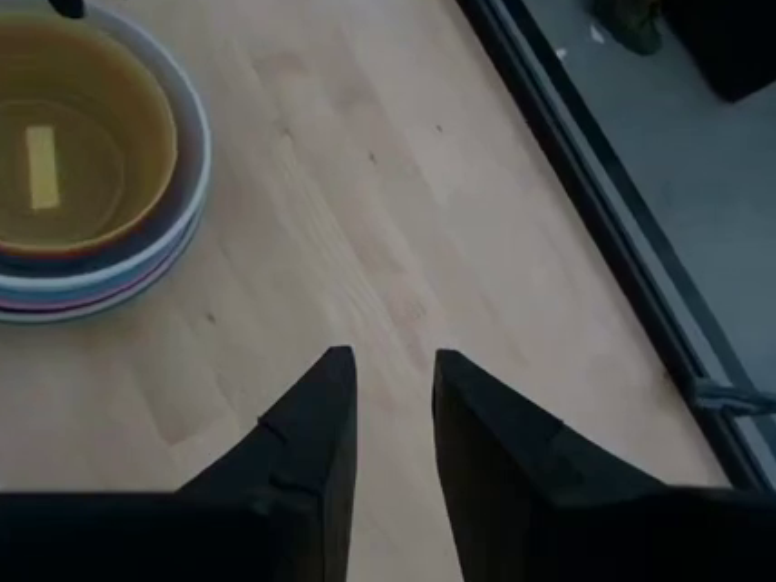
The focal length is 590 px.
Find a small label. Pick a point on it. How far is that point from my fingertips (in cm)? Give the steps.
Where the fingertips would meet: pixel (386, 376), depth ≈ 10.9 cm
Small label: pixel (40, 165), depth ≈ 30.8 cm
Ahead = object depth - fingertip depth = 30.8 - 10.9 = 19.9 cm
Right of the fingertips ≈ -16.2 cm
Down from the fingertips ≈ -7.6 cm
Distance = sqrt(ahead^2 + right^2 + down^2) = sqrt(19.9^2 + (-16.2)^2 + (-7.6)^2) = 26.8 cm
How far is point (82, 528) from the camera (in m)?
0.04
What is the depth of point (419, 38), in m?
0.51
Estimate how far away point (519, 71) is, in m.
0.52
